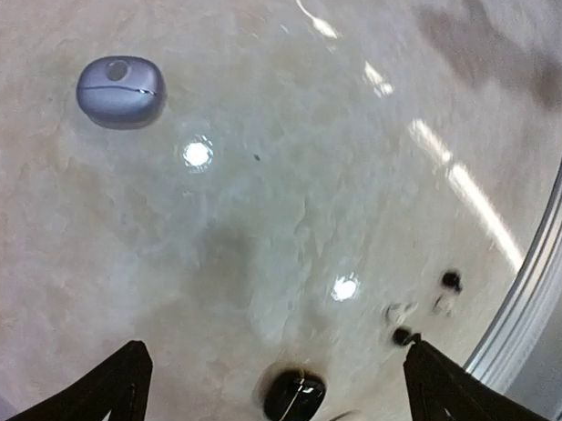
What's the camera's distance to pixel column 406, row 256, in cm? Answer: ~25.5cm
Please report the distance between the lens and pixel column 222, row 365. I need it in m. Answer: ~0.221m
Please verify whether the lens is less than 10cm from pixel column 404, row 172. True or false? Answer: false
